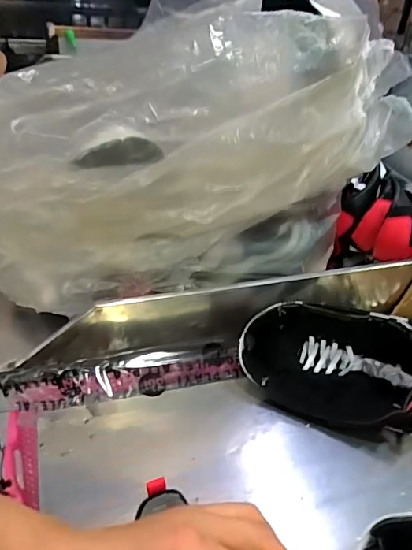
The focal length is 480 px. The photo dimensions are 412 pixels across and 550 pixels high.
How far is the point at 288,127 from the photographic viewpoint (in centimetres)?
52.6

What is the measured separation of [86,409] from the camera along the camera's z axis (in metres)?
0.54

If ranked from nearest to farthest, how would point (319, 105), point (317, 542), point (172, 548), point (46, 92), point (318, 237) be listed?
point (172, 548) → point (317, 542) → point (46, 92) → point (319, 105) → point (318, 237)

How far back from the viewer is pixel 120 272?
21.18 inches

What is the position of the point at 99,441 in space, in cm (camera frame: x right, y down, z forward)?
(-11.8, 18.5, 51.5)

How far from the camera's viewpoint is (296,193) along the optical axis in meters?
0.55

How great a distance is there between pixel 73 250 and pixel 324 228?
0.38 metres

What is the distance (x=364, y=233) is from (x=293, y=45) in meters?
0.37

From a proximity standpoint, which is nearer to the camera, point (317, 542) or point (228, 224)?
point (317, 542)

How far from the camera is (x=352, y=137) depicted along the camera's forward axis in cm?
61.5

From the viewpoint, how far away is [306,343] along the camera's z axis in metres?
0.59

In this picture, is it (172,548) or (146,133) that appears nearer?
(172,548)

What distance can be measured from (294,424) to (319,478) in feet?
0.24

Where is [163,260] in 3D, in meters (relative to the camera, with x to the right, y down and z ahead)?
(-0.048, -0.016, 0.542)

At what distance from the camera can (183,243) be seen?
0.54 meters

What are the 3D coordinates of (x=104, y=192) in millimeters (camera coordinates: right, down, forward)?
(-100, -80, 474)

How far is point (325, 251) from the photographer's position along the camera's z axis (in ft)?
2.49

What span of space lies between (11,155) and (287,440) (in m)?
0.43

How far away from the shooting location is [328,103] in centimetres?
56.8

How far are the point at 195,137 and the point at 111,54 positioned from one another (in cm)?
12.8

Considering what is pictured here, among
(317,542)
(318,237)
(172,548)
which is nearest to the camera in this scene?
(172,548)

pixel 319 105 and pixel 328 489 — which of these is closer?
pixel 328 489

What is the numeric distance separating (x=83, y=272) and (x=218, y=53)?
0.27 metres
